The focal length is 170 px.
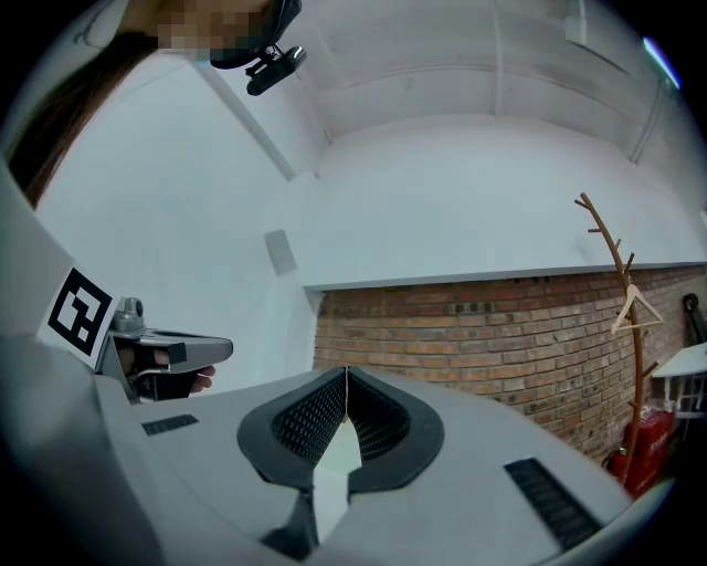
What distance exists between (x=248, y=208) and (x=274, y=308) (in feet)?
1.686

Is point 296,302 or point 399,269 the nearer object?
point 399,269

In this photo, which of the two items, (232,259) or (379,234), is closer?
(232,259)

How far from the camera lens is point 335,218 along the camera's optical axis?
3.075 feet

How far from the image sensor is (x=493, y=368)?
1.709 ft

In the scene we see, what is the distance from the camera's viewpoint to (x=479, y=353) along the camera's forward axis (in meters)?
0.569

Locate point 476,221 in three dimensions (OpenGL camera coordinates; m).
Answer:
(0.566, 0.274, -0.635)

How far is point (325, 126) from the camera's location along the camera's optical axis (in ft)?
4.155

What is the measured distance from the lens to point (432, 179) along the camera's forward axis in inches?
31.86

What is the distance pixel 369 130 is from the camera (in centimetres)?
129.4

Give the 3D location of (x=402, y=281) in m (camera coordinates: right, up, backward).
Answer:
(0.215, 0.002, -0.696)

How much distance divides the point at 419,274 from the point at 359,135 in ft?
5.090

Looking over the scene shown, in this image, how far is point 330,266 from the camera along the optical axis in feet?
2.670

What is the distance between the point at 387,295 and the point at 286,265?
1.754 ft

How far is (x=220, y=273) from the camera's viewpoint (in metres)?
0.575

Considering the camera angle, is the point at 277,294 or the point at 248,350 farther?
the point at 277,294

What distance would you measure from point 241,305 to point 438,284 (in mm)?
905
